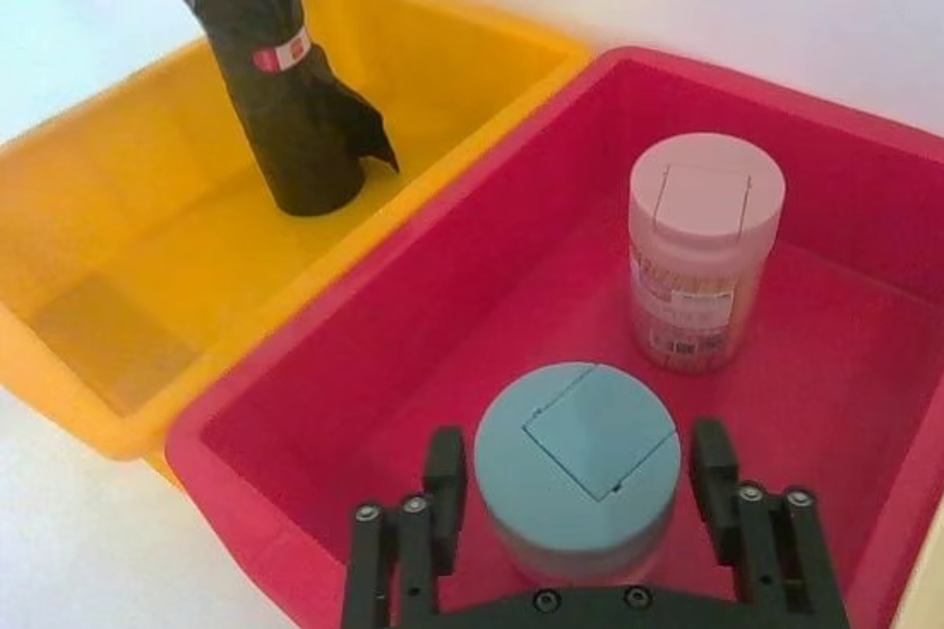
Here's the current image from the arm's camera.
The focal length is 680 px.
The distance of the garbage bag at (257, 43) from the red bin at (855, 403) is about 268 mm.
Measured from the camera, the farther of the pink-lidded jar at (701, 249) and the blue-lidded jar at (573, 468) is the pink-lidded jar.
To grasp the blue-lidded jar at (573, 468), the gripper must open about 47 mm.
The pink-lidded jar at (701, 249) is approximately 45 mm in width.
